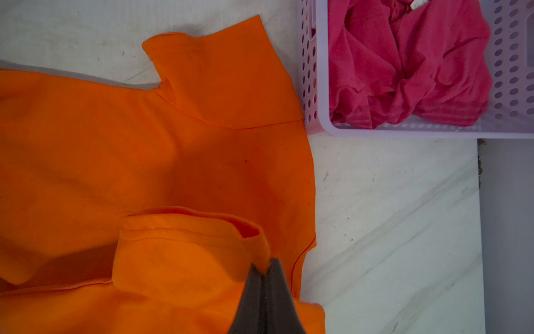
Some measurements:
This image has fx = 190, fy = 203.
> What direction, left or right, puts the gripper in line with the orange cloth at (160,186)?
It's left for the orange cloth at (160,186).
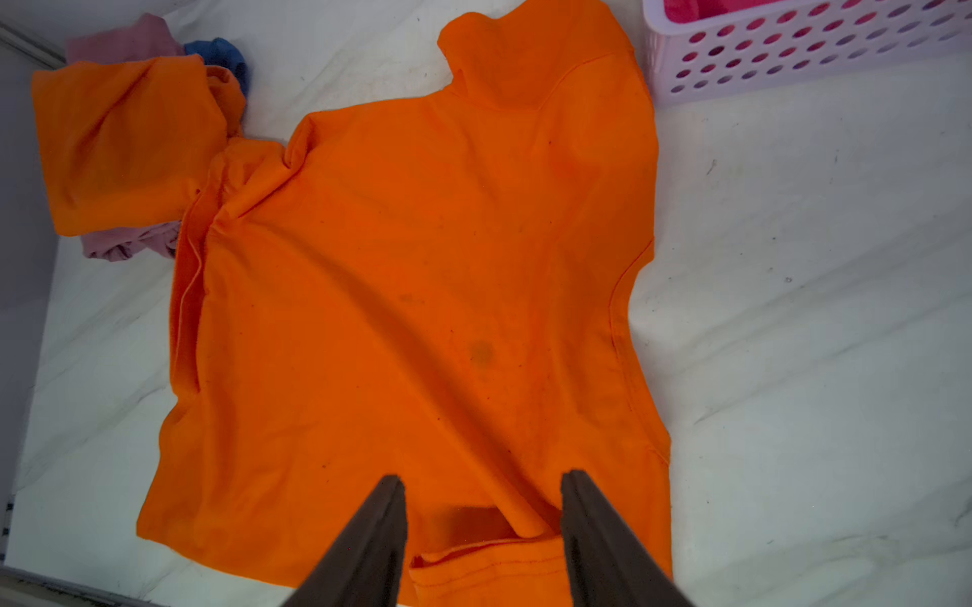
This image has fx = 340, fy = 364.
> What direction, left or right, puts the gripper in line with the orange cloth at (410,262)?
It's left for the orange cloth at (410,262).
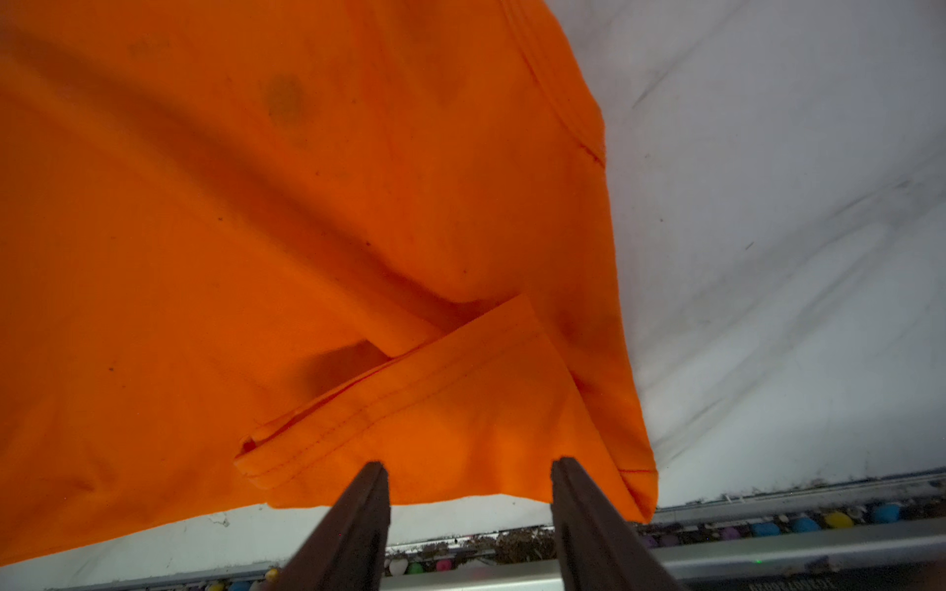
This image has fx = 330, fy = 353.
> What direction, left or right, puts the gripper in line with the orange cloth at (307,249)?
It's left for the orange cloth at (307,249).
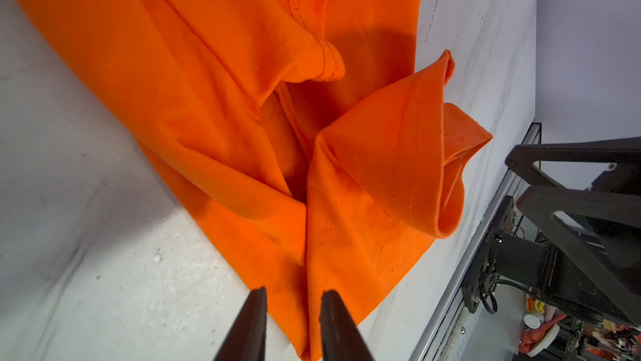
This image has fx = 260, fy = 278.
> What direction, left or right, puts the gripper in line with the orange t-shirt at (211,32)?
It's left for the orange t-shirt at (211,32).
